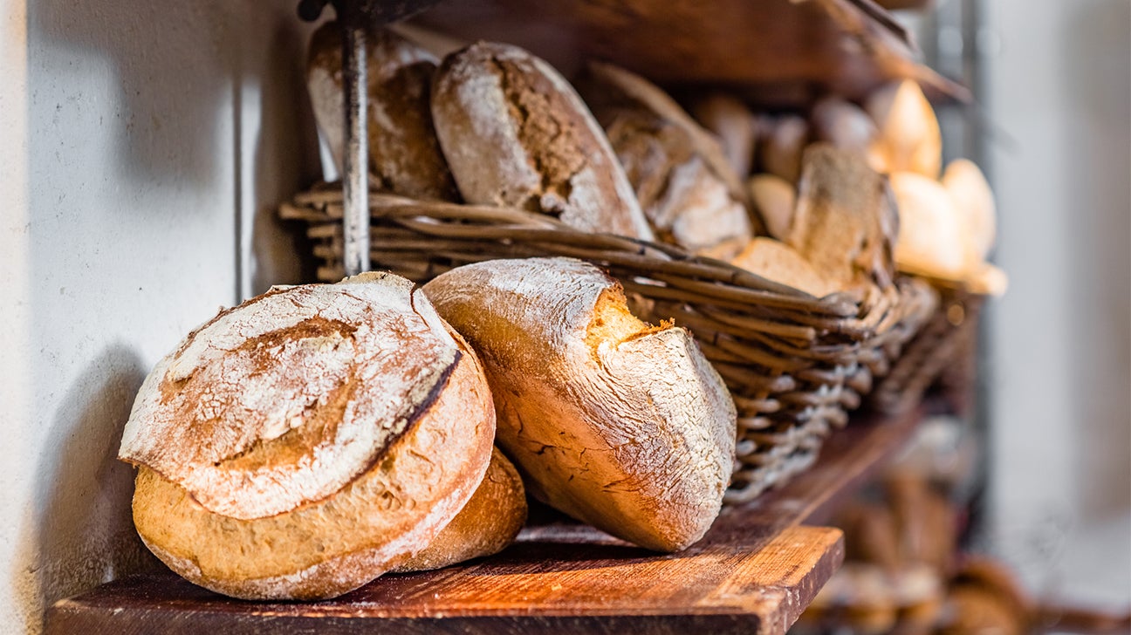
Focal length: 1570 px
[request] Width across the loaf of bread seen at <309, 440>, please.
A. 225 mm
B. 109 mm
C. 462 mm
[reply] A
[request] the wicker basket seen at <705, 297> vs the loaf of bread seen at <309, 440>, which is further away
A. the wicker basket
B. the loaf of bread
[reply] A
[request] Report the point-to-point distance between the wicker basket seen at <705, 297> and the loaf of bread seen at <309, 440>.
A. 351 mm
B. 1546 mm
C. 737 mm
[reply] A
